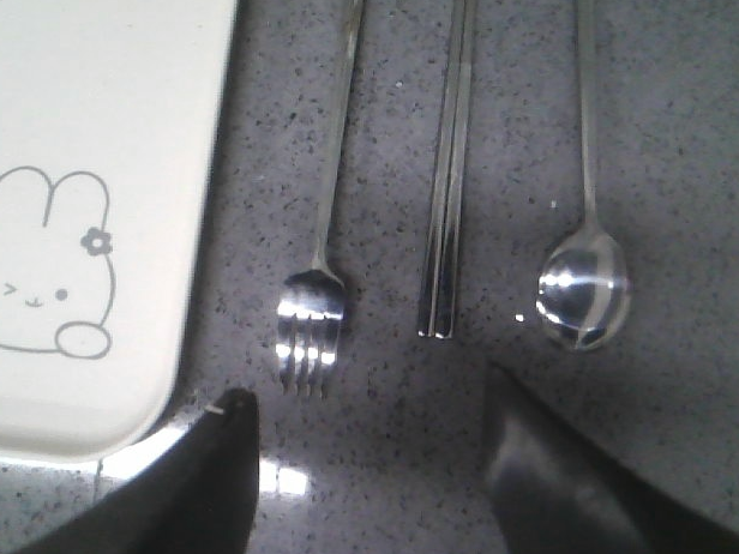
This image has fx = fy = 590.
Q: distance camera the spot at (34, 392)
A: Approx. 0.220 meters.
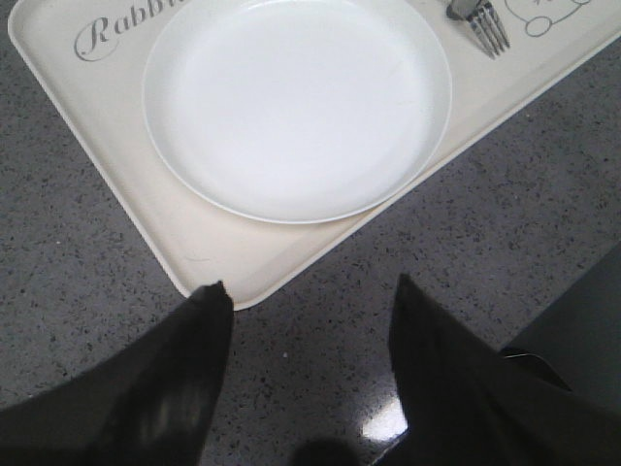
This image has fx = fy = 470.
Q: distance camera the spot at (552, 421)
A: Approx. 0.067 meters.
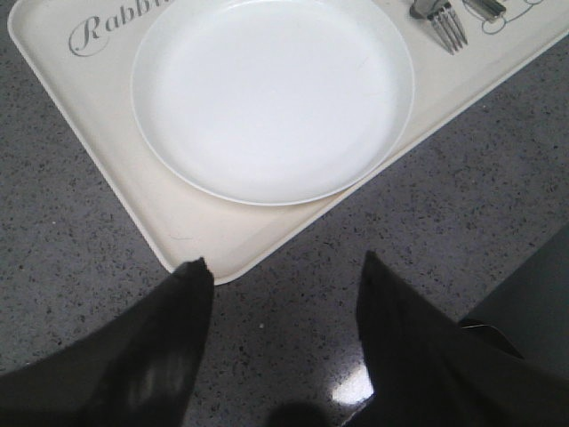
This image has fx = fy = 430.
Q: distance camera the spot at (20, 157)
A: Approx. 0.292 meters.
